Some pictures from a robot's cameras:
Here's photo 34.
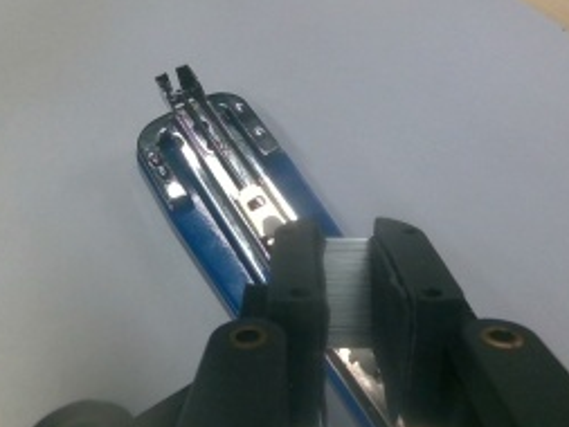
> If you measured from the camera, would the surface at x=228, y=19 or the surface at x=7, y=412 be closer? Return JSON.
{"value": "surface at x=7, y=412"}
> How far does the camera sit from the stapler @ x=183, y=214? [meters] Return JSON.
{"value_m": 0.198}
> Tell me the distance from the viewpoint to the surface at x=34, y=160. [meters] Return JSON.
{"value_m": 0.237}
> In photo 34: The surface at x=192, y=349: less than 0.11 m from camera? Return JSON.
{"value": false}
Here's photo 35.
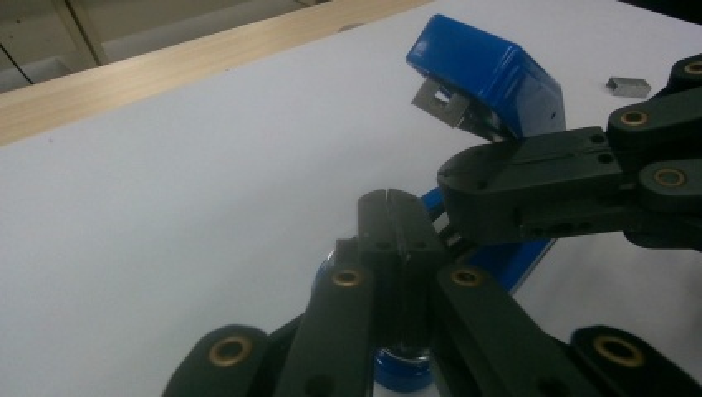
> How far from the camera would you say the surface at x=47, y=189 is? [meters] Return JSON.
{"value_m": 0.171}
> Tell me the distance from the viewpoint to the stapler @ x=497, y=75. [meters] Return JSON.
{"value_m": 0.087}
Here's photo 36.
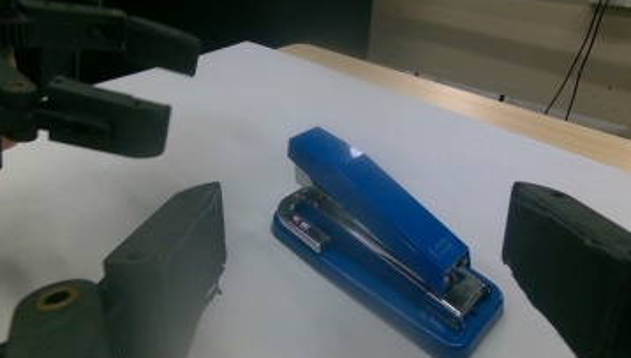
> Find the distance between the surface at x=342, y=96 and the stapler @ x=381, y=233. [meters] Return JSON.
{"value_m": 0.242}
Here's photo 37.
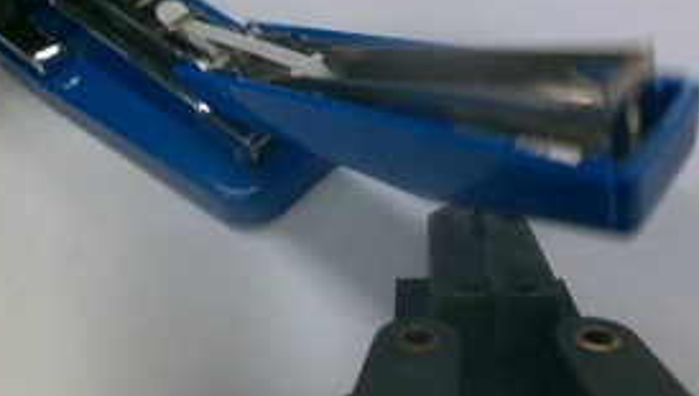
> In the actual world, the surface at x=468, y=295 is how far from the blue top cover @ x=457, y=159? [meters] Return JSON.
{"value_m": 0.018}
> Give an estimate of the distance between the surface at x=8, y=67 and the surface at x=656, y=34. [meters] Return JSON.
{"value_m": 0.213}
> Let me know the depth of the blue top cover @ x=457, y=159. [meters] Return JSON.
{"value_m": 0.072}
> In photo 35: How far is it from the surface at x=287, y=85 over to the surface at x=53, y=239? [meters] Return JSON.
{"value_m": 0.154}
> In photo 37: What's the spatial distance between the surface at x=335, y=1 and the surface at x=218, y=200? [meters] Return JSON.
{"value_m": 0.101}
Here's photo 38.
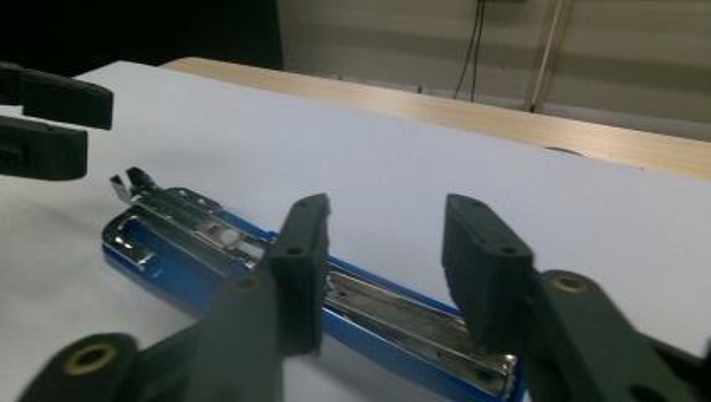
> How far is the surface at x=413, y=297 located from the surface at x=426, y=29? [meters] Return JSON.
{"value_m": 1.359}
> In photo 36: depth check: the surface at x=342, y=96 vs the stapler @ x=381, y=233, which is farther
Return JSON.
{"value": "surface at x=342, y=96"}
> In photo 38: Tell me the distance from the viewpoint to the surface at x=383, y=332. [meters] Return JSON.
{"value_m": 0.120}
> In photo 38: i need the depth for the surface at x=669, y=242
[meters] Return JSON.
{"value_m": 0.188}
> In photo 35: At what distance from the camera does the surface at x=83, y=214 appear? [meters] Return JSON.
{"value_m": 0.163}
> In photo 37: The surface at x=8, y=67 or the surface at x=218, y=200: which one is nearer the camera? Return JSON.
{"value": "surface at x=218, y=200"}
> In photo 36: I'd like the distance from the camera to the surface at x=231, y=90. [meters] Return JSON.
{"value_m": 0.420}
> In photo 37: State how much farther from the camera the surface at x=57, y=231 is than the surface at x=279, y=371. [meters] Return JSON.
{"value_m": 0.032}
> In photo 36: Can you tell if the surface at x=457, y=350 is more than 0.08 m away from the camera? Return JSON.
{"value": true}
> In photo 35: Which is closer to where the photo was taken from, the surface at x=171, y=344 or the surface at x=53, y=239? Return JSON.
{"value": "surface at x=171, y=344"}
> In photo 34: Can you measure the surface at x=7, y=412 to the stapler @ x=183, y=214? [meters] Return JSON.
{"value_m": 0.094}
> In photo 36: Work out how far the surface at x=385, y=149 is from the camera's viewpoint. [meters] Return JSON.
{"value_m": 0.313}
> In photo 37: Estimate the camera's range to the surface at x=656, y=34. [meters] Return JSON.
{"value_m": 0.178}
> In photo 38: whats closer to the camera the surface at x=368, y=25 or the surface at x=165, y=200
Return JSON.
{"value": "surface at x=165, y=200"}
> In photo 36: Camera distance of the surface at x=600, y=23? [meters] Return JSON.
{"value_m": 1.099}
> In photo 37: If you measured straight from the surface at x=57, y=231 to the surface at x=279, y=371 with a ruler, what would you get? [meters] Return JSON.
{"value_m": 0.073}
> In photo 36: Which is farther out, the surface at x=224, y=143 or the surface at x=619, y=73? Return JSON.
{"value": "surface at x=619, y=73"}
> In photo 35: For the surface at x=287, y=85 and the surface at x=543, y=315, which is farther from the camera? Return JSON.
{"value": "surface at x=287, y=85"}
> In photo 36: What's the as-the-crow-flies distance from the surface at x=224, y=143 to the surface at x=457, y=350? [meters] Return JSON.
{"value_m": 0.241}
